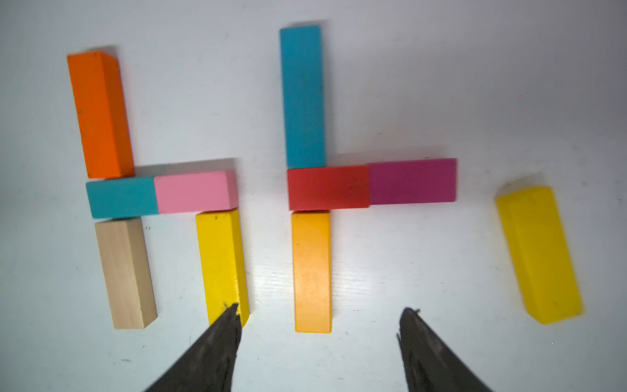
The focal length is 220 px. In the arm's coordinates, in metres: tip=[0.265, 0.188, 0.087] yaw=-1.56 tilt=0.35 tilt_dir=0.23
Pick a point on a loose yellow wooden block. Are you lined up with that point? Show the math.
Loose yellow wooden block: pixel (539, 254)
Going straight down, the gripper lands at: (320, 256)
Error right in the image ≈ 0.150 m
Error up in the image ≈ 0.007 m
Image right, in the arm's axes = (cos(yaw), sin(yaw)) = (cos(-1.56), sin(-1.56)) = (0.011, -1.000)
Image up, in the arm's axes = (-sin(yaw), cos(yaw)) = (1.000, 0.011)
Move = error right × image right + error up × image up = 0.150 × (0.011, -1.000) + 0.007 × (1.000, 0.011) = (0.009, -0.150) m
Target = tip + move = (0.265, 0.188) + (0.009, -0.150) = (0.274, 0.038) m
Distance to move = √(0.009² + (-0.150)²) = 0.150 m
Lined up (within 0.02 m)? 0.150 ≥ 0.02, so no
